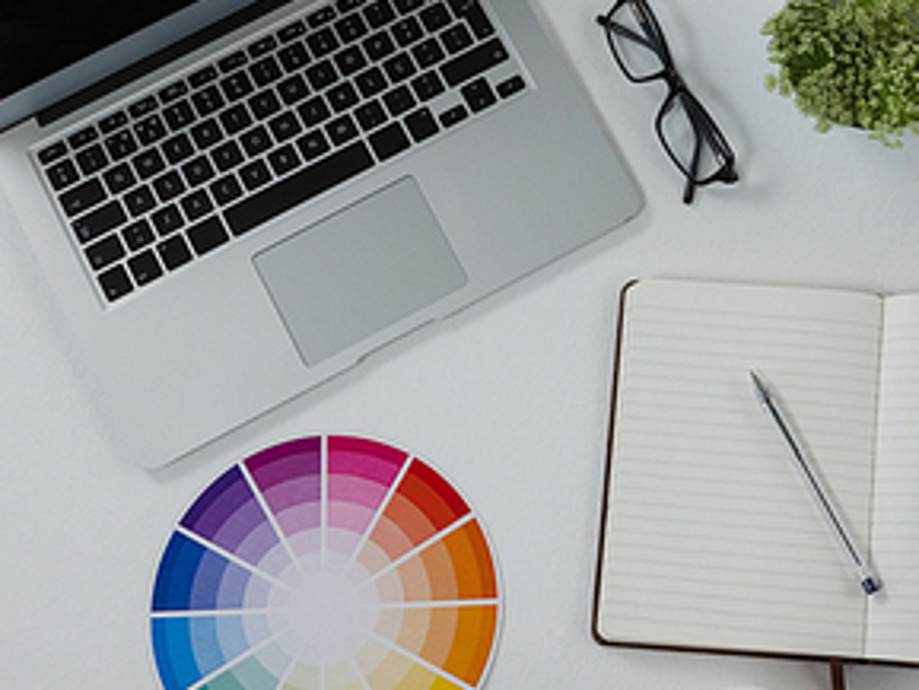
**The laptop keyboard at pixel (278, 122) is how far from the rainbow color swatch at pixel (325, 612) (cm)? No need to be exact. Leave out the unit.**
28

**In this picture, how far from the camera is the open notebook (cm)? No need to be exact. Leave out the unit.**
88

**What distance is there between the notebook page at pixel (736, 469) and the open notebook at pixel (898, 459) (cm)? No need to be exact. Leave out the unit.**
9

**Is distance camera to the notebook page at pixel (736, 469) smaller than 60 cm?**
no

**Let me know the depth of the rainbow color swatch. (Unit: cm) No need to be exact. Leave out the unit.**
88

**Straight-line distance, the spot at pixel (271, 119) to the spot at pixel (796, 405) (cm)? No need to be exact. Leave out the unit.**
35

